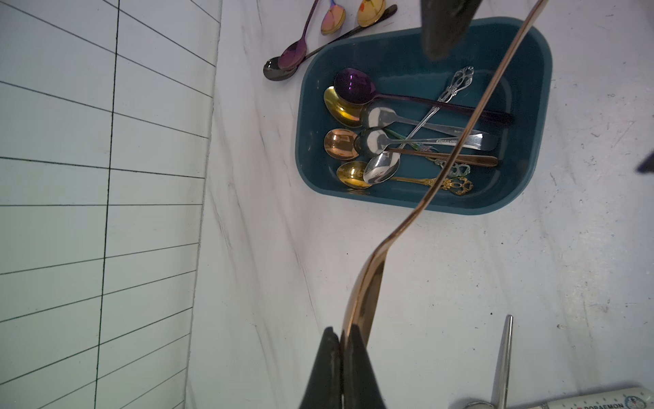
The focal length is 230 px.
Out of the surface at (298, 372) and the surface at (211, 155), which one is the farther away? surface at (211, 155)
Now find how far the surface at (156, 187) is from the surface at (78, 29). (Unit: cm) Leave out the unit. 20.5
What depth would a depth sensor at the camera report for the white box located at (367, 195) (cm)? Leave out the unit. Not in this picture
